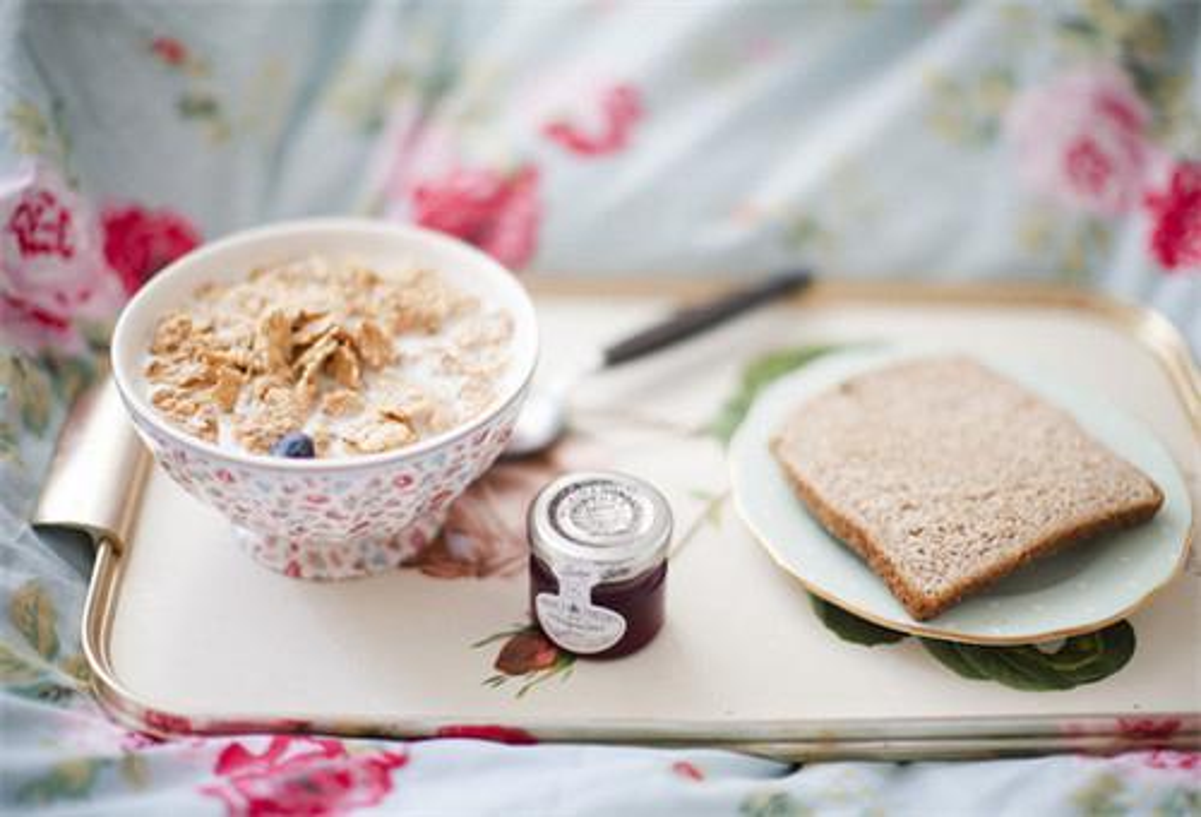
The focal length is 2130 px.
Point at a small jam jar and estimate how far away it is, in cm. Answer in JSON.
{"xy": [599, 563], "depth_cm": 63.1}
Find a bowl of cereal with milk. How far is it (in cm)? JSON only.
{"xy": [330, 383], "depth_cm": 65.8}
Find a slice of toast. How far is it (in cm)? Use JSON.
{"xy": [954, 479], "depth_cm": 69.1}
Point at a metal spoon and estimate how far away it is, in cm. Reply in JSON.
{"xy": [637, 347], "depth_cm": 77.2}
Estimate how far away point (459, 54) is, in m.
0.853
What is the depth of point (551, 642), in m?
0.662
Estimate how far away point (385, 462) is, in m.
0.616
